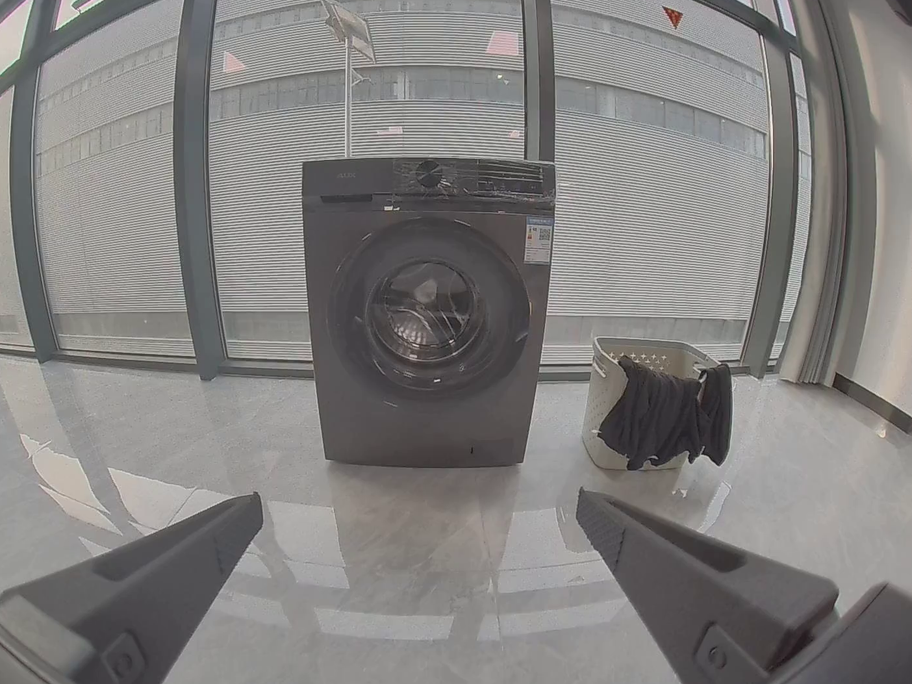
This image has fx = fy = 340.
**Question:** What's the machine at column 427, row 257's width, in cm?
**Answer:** 57.3 centimeters

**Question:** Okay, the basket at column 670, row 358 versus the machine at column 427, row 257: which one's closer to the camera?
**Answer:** the machine

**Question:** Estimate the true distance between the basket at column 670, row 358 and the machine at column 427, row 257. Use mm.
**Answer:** 900 millimeters

